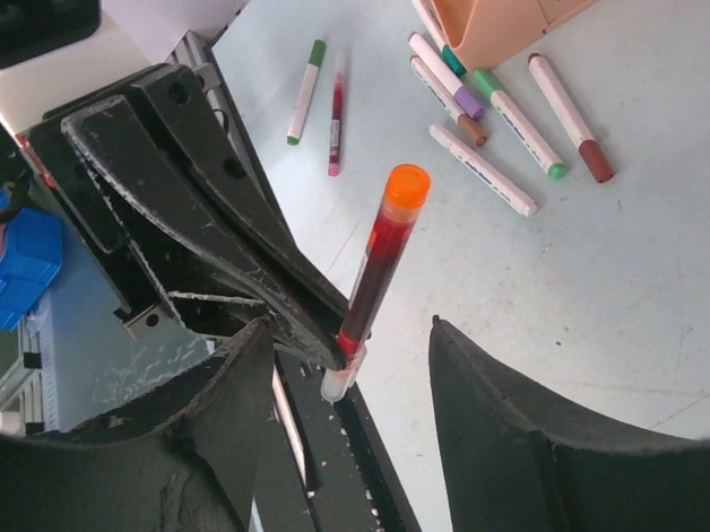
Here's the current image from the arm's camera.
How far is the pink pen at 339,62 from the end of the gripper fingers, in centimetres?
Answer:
44.4
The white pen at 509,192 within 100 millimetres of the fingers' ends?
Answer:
no
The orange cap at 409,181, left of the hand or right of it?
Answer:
right
